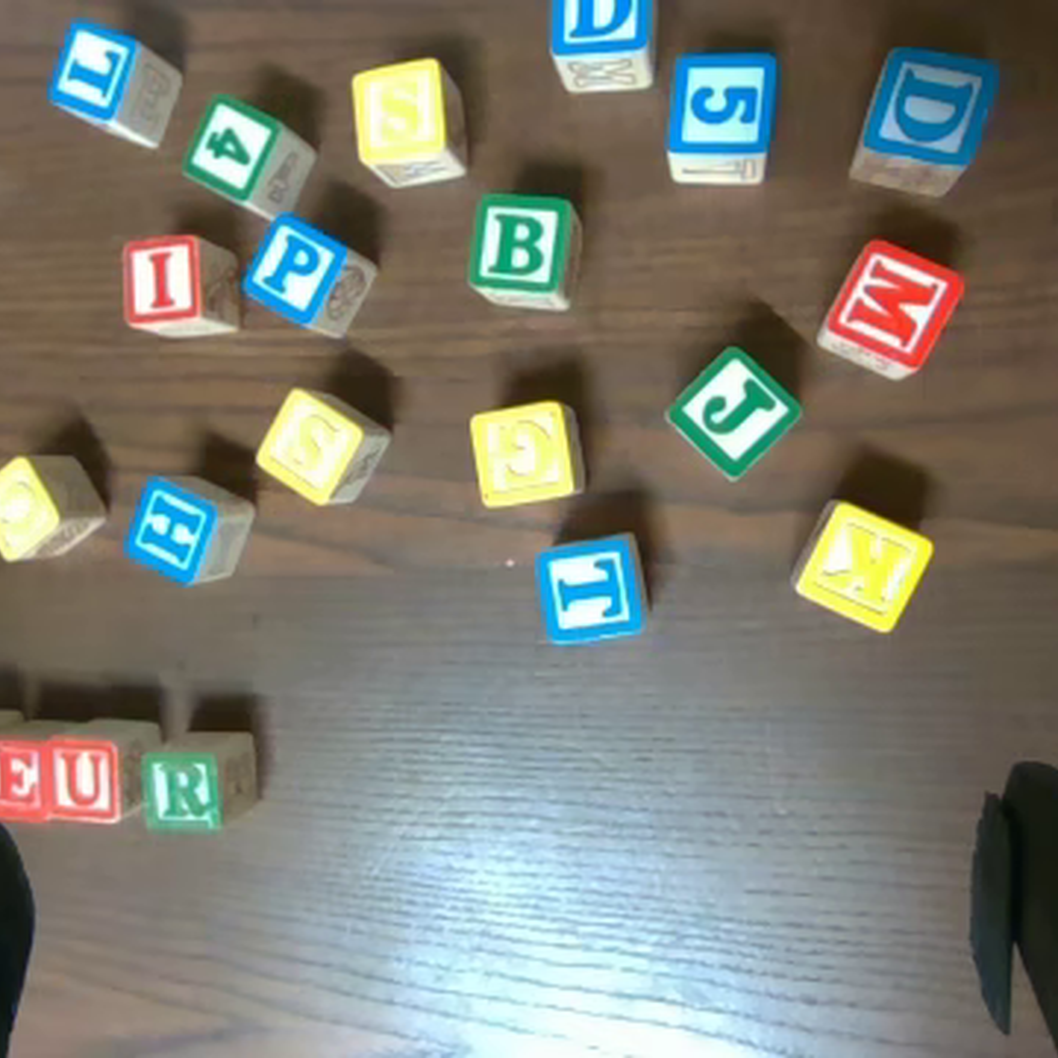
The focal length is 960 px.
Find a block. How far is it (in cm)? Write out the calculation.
Position in the image: (903, 292)
Edges: (865, 365), (918, 257)
Apparent span = √((918 - 865)² + (365 - 257)²) = 120 px
Actual span ≈ 3.3 cm
Depth = focal length · actual span / apparent span = 960 · 3.3 / 120 = 26.4 cm
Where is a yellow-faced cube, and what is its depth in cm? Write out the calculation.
Position in the image: (530, 468)
Edges: (478, 462), (577, 446)
Apparent span = √((577 - 478)² + (462 - 446)²) = 100 px
Actual span ≈ 3.2 cm
Depth = focal length · actual span / apparent span = 960 · 3.2 / 100 = 30.7 cm
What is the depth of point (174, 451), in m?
0.370
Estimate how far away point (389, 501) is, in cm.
34.9
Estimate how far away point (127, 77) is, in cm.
33.6
